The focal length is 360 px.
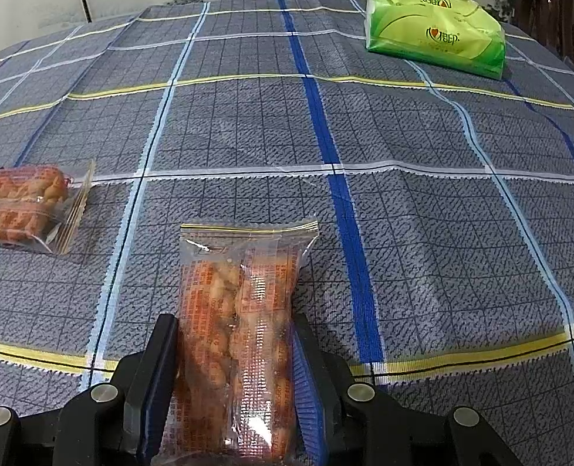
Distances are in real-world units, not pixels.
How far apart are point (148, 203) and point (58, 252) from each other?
53mm

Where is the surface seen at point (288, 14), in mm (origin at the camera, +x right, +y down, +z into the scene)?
(11, -264, 383)

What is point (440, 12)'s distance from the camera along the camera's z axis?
0.268 m

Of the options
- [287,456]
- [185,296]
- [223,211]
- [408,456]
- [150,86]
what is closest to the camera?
[408,456]

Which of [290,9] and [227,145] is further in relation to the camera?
[290,9]

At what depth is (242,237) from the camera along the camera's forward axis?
0.156 metres

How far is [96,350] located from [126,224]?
0.067m

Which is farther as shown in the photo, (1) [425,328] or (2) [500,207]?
(2) [500,207]

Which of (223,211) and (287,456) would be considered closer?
(287,456)

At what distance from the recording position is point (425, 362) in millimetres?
124

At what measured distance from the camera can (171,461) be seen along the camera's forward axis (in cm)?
9.3

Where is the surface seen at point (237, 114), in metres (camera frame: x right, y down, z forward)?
(-0.031, -0.078, 0.228)

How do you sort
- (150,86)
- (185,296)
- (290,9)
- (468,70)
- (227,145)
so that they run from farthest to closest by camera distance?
1. (290,9)
2. (468,70)
3. (150,86)
4. (227,145)
5. (185,296)

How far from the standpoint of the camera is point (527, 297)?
0.464ft

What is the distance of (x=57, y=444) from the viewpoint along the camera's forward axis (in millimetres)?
54

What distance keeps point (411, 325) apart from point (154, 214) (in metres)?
0.129

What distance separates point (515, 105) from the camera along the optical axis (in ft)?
0.854

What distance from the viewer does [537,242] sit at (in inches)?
6.41

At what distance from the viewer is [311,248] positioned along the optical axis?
15.6 cm

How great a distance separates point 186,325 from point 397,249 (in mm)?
97

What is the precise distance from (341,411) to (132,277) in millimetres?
108

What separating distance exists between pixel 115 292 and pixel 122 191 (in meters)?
0.065

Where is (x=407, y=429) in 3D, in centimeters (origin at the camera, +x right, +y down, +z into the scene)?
(2.9, 4.4, 7.1)
